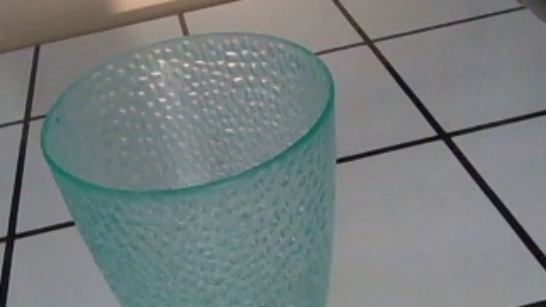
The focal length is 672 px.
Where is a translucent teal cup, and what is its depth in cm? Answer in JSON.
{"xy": [194, 202], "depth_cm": 14.8}
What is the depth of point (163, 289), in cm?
17.1
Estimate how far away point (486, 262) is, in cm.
24.2
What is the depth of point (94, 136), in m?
0.19
